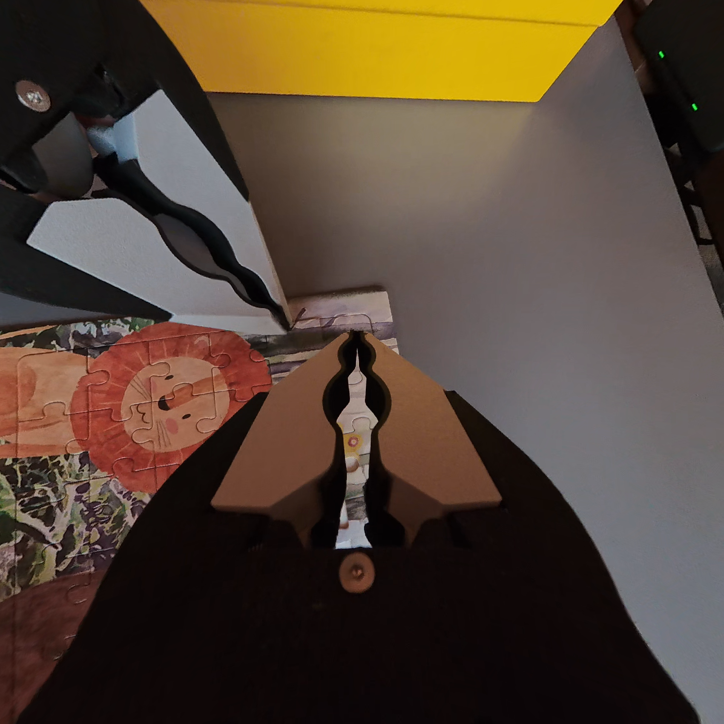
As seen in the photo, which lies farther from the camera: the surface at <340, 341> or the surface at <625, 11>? The surface at <625, 11>
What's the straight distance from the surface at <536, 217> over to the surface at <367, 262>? 12.6 cm
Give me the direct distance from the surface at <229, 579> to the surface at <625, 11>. 46.7 cm
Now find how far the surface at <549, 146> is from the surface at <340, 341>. 23.4 cm
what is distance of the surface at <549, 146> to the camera 22.5 cm
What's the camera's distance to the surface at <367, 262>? 19.2 cm
